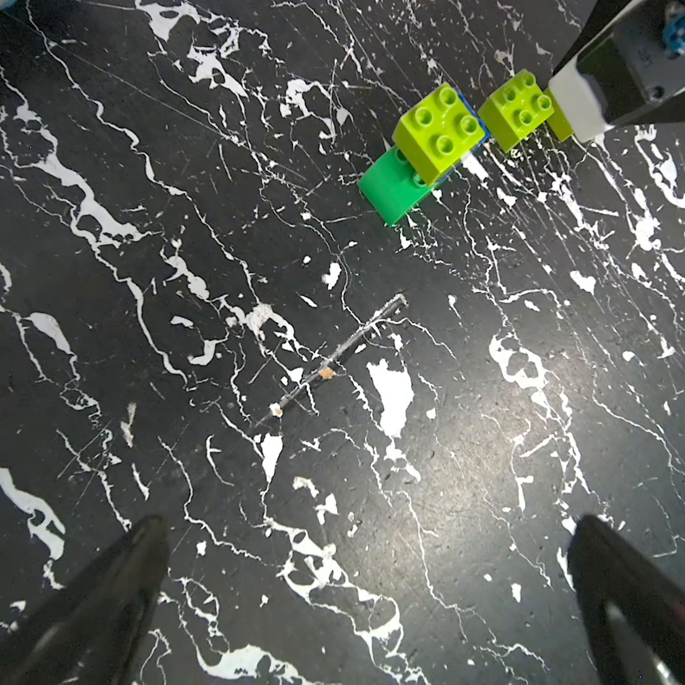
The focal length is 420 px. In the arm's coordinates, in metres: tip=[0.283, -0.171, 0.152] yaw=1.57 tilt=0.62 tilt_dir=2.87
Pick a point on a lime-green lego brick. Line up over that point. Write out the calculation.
Lime-green lego brick: at (437, 134)
Going straight down, the gripper lands at: (326, 437)
Error right in the image ≈ 0.047 m
Error up in the image ≈ 0.141 m
Image right, in the arm's axes = (cos(yaw), sin(yaw)) = (cos(1.57), sin(1.57)) = (0.001, 1.000)
Image up, in the arm's axes = (-sin(yaw), cos(yaw)) = (-1.000, 0.001)
Move = error right × image right + error up × image up = 0.047 × (0.001, 1.000) + 0.141 × (-1.000, 0.001) = (-0.141, 0.047) m
New position = tip + move = (0.283, -0.171) + (-0.141, 0.047) = (0.142, -0.124) m
Distance to move = √((-0.141)² + 0.047²) = 0.149 m
Lined up to begin with (within 0.02 m)? 0.149 ≥ 0.02, so no
